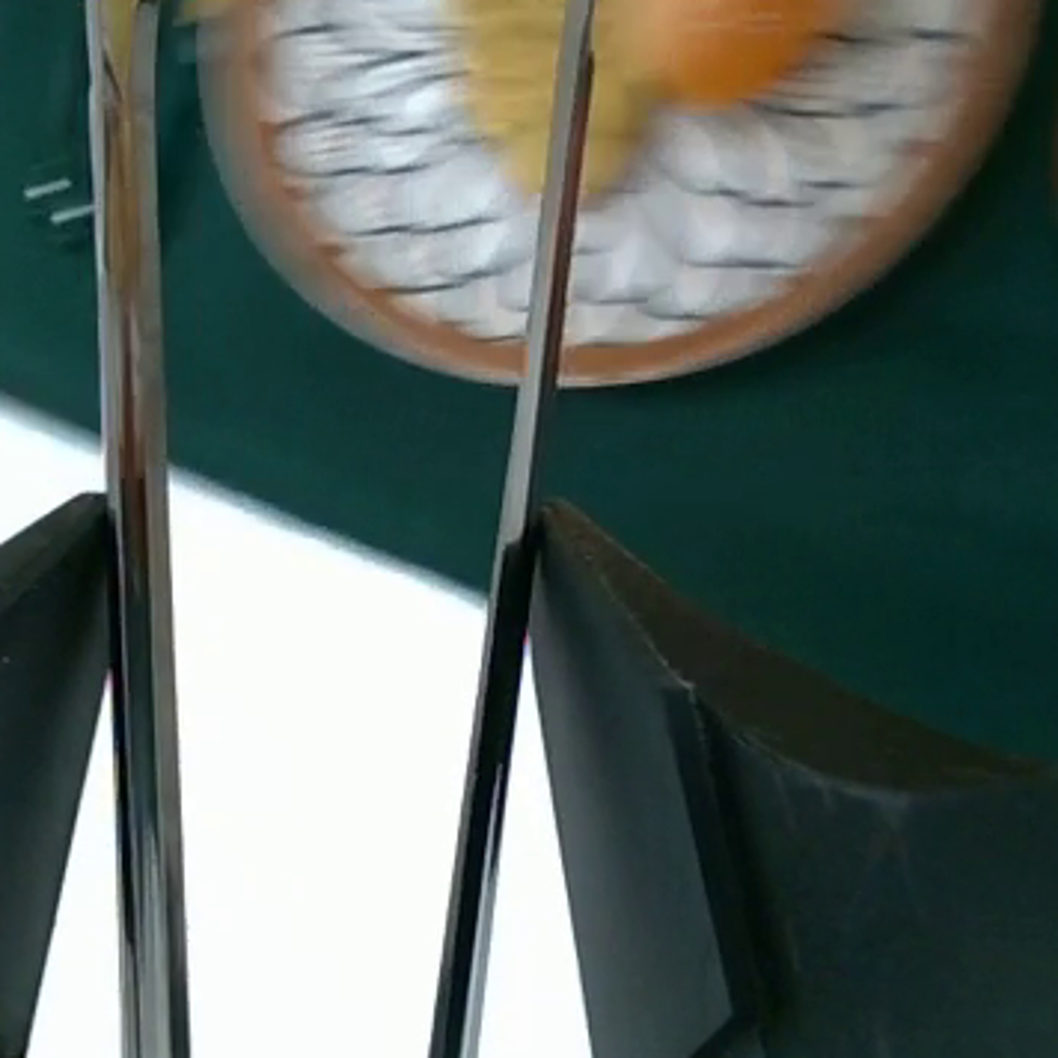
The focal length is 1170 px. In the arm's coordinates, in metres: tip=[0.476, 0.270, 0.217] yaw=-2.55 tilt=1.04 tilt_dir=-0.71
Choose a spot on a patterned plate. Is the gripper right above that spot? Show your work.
Patterned plate: pixel (759, 212)
Where the gripper would land: (635, 515)
Error right in the picture ≈ 0.037 m
Error up in the picture ≈ 0.076 m
Picture right, in the arm's axes = (cos(yaw), sin(yaw)) = (cos(-2.55), sin(-2.55)) = (-0.830, -0.558)
Picture up, in the arm's axes = (-sin(yaw), cos(yaw)) = (0.558, -0.830)
Move = error right × picture right + error up × picture up = 0.037 × (-0.830, -0.558) + 0.076 × (0.558, -0.830) = (0.012, -0.084) m
Target = tip + move = (0.476, 0.270) + (0.012, -0.084) = (0.488, 0.186) m
Distance to move = √(0.012² + (-0.084)²) = 0.085 m
Lined up (within 0.02 m)? 0.085 ≥ 0.02, so no
